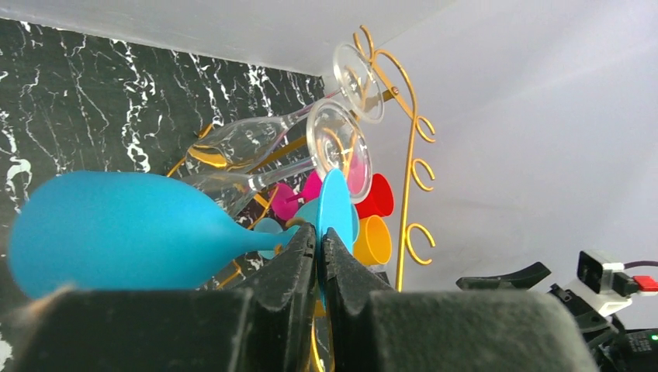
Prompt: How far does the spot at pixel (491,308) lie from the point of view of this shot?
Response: I'd estimate 3 centimeters.

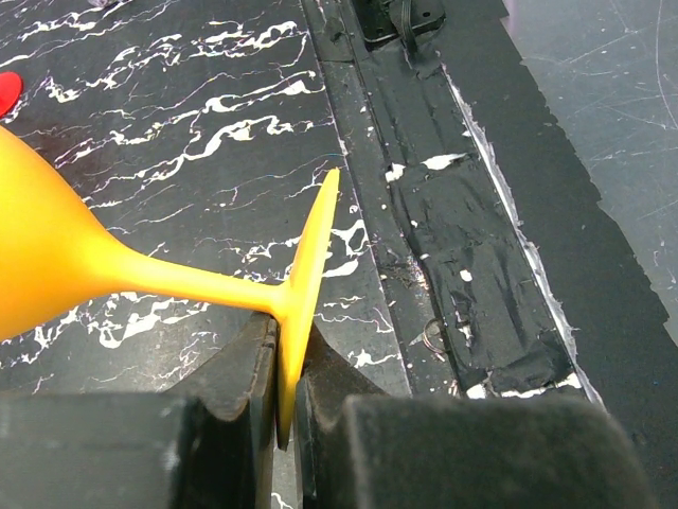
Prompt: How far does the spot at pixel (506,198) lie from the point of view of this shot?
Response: I'd estimate 32 centimeters.

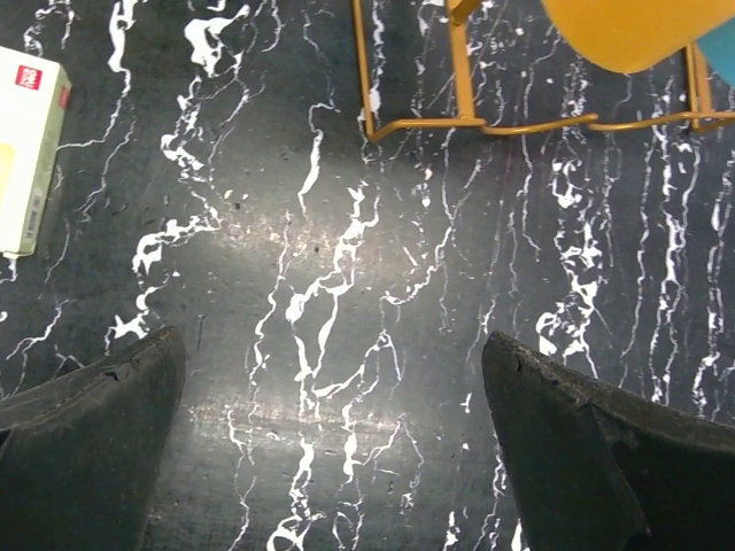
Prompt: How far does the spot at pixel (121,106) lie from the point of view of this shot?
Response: I'd estimate 31 centimeters.

